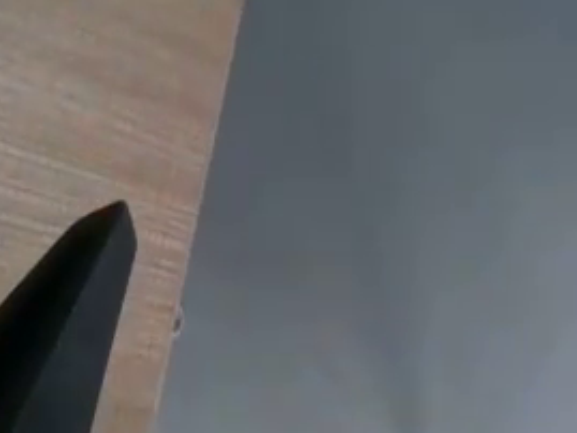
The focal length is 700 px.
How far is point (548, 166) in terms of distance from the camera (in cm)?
161.4

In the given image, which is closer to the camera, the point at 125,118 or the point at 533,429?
the point at 125,118

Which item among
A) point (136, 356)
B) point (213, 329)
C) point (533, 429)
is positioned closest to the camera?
point (136, 356)

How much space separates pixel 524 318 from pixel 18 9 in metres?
1.434

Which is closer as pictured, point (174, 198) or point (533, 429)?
point (174, 198)

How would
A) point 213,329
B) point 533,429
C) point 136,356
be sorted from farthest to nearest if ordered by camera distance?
point 533,429 → point 213,329 → point 136,356

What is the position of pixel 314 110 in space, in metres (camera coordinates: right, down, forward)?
(0.048, -0.187, 1.254)

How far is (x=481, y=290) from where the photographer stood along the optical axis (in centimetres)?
145.3

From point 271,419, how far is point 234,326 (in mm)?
170

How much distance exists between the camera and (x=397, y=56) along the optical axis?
1.376 meters

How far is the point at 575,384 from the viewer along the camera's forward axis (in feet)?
5.296

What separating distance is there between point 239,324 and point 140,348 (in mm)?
853

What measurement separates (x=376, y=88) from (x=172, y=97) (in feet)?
3.515

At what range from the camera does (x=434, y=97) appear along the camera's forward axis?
56.18 inches

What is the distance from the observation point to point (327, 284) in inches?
48.54

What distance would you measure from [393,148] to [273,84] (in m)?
0.285

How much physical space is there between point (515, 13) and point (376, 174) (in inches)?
23.76

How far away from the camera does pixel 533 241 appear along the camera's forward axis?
156.2 centimetres

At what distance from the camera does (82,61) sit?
0.288m

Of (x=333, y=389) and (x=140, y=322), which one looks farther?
(x=333, y=389)

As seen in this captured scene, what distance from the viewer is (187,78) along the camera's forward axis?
0.312 metres

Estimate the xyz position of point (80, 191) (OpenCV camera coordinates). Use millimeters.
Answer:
(-81, -9, 284)

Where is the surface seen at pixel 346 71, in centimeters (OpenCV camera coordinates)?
(10.9, -26.6, 129.9)
